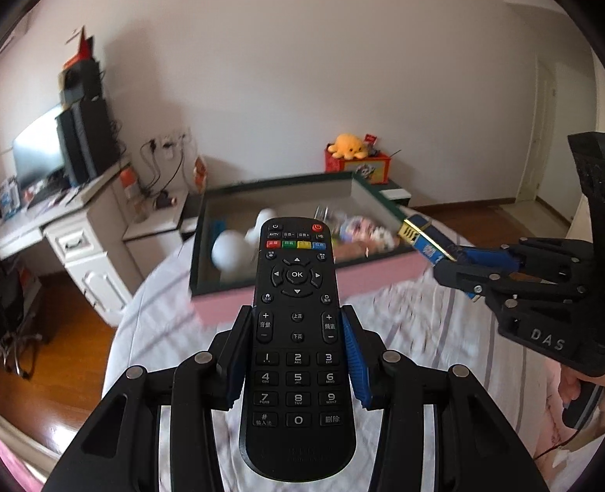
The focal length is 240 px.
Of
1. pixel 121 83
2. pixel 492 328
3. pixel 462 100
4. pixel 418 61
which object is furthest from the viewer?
pixel 462 100

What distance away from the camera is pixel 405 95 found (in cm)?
118.6

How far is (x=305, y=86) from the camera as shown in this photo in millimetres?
1044

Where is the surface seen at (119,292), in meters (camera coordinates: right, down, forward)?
(-0.822, 0.206, 0.836)

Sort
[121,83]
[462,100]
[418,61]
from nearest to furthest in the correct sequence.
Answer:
[121,83] < [418,61] < [462,100]

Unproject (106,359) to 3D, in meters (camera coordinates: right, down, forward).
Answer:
(-0.955, 0.557, 0.777)

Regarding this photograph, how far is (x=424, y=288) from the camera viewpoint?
0.27m

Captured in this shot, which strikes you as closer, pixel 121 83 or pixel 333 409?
pixel 333 409

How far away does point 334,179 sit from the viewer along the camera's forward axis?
0.43m

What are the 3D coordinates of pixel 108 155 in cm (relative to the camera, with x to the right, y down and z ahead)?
(-90.4, -43.2, 78.7)

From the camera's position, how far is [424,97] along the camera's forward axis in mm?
1210

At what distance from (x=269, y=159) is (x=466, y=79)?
163.8cm

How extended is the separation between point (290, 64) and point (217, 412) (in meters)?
1.32

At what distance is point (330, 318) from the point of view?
10.9cm

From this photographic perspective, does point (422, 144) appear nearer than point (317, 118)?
No

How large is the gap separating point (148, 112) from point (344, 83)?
1.04 m

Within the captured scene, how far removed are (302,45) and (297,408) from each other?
135.9 cm

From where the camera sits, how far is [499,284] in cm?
10.1

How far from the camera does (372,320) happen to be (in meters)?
0.24

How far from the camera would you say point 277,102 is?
1.06 meters

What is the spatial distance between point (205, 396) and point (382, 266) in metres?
0.23

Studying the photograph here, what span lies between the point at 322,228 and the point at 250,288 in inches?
4.05

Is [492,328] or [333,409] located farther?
[492,328]
